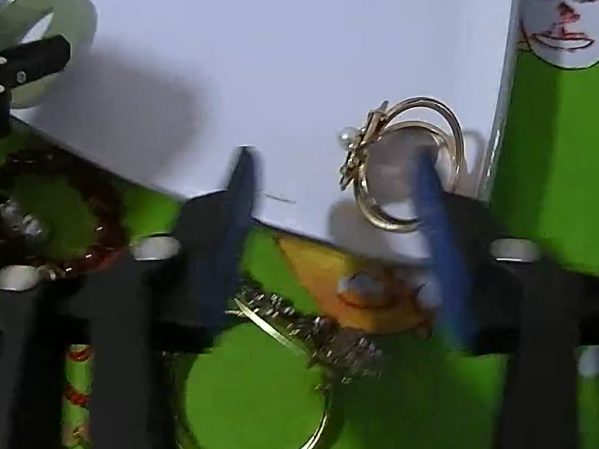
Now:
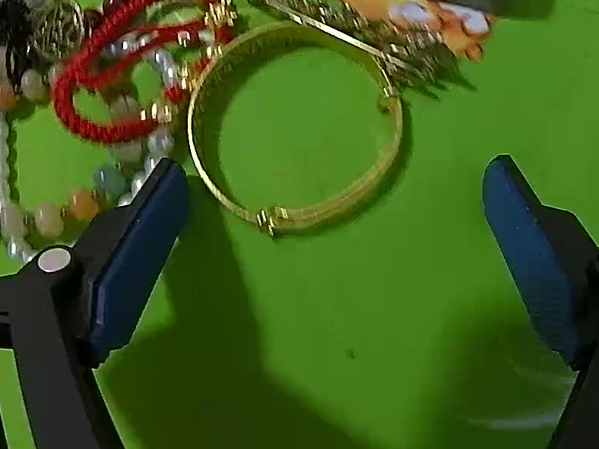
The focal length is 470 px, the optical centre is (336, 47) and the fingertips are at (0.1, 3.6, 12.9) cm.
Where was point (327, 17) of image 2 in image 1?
[269, 311]
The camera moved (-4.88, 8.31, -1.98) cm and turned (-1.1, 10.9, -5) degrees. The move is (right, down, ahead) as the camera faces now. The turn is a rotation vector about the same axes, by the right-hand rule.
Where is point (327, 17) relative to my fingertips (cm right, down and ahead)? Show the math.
In image 1: (269, 311)
Lens distortion: too large to triangulate
Depth ≈ 14.3 cm
Right of the camera = (x - centre x) × depth / focal length = (327 - 336) × 14.3 / 470 = -0.3 cm
Down from the camera = (y - centre y) × depth / focal length = (17 - 47) × 14.3 / 470 = -0.9 cm
Offset = (right, down, depth) - fingertips = (-0.3, -0.9, 14.3) - (0.1, 3.6, 12.9) = (-0.4, -4.5, 1.4) cm
Between the fingers? no
